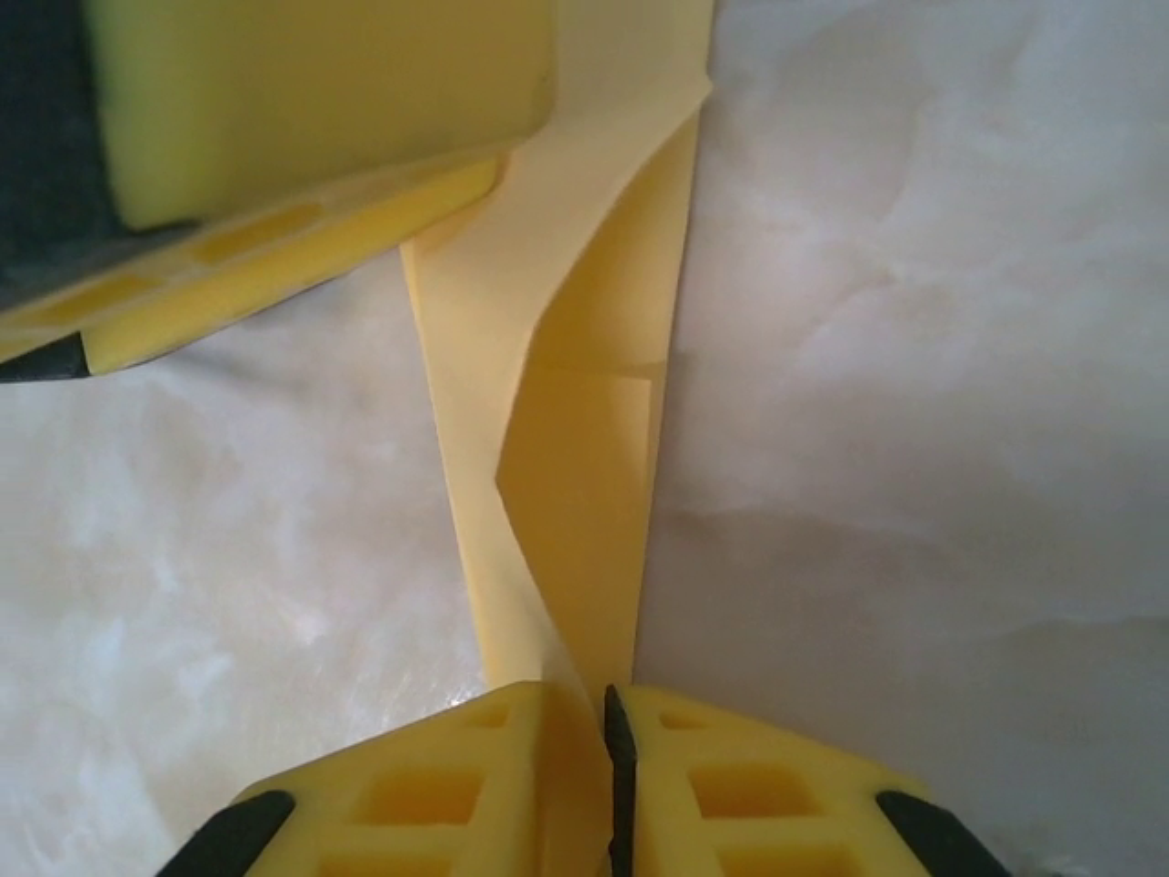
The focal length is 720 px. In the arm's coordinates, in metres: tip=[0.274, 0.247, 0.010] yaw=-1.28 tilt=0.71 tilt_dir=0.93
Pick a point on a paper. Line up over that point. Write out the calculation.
Paper: pixel (541, 291)
Spot straight below the gripper: (589, 717)
Error right in the image ≈ -0.007 m
Error up in the image ≈ 0.057 m
Image right, in the arm's axes = (cos(yaw), sin(yaw)) = (cos(-1.28), sin(-1.28)) = (0.287, -0.958)
Image up, in the arm's axes = (-sin(yaw), cos(yaw)) = (0.958, 0.287)
Move = error right × image right + error up × image up = -0.007 × (0.287, -0.958) + 0.057 × (0.958, 0.287) = (0.053, 0.023) m
Goal = tip + move = (0.274, 0.247) + (0.053, 0.023) = (0.327, 0.270) m
Distance to move = √(0.053² + 0.023²) = 0.058 m
Lined up already (within 0.02 m)? 0.058 ≥ 0.02, so no
